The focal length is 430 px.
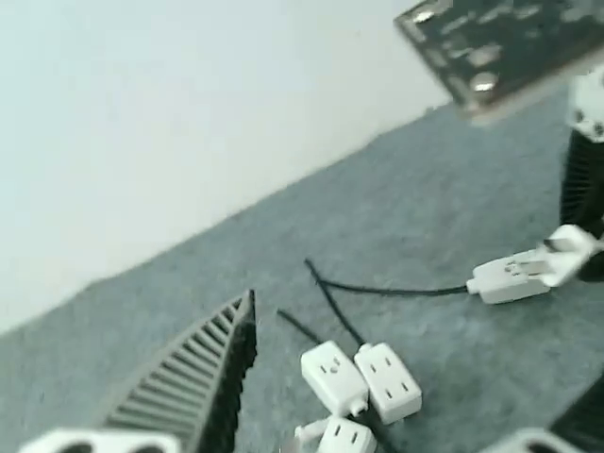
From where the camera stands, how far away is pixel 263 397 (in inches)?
12.76

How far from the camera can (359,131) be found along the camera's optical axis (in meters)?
0.579

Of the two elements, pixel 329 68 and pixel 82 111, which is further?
pixel 329 68

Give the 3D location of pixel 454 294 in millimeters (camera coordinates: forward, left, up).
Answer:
(346, -126, -54)

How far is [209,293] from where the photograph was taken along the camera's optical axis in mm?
434

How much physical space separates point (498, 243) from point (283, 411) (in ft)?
0.751

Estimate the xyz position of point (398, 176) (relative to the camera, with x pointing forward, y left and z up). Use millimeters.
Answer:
(490, -114, 59)

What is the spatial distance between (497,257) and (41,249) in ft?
1.497

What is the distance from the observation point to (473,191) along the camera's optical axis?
433 mm

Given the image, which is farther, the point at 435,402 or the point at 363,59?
the point at 363,59

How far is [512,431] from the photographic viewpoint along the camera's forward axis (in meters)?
0.260

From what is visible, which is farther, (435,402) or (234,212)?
(234,212)

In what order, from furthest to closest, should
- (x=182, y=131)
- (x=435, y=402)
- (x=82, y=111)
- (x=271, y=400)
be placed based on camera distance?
(x=182, y=131)
(x=82, y=111)
(x=271, y=400)
(x=435, y=402)

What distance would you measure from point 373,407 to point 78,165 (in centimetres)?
36.5

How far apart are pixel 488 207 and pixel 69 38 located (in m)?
0.419

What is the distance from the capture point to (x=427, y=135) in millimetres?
538

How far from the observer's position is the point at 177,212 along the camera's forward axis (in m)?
0.511

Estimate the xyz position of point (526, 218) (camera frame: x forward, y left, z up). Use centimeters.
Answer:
(38.6, -20.5, 0.8)

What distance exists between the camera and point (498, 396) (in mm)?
278

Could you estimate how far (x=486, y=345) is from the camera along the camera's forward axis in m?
0.306

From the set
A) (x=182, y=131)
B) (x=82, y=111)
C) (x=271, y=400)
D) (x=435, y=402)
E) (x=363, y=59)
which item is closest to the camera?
(x=435, y=402)

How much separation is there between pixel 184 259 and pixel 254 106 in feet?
0.638

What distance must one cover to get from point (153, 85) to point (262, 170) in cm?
16.2
